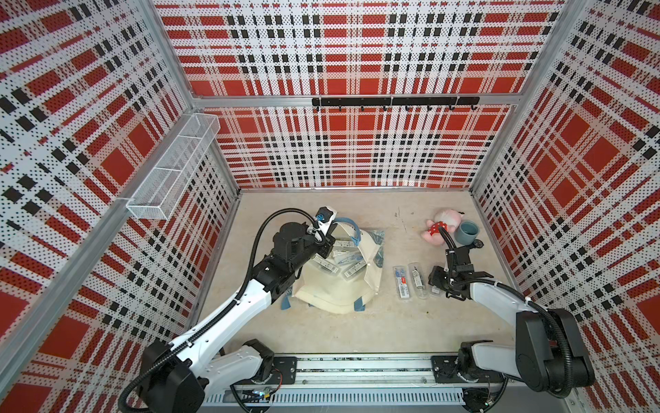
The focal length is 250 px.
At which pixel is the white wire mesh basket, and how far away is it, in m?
(196, 138), 0.792 m
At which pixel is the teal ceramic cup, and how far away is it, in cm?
(468, 231), 103.3 cm
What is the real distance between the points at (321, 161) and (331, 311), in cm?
66.2
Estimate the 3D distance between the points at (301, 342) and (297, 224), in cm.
45.5
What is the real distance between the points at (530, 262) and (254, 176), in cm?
121.4
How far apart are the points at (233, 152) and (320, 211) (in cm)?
70.5
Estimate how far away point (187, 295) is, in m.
0.906
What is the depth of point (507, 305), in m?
0.515
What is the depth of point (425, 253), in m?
1.016
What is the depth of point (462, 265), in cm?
71.7
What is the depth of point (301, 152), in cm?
112.7
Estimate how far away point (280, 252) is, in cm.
55.3
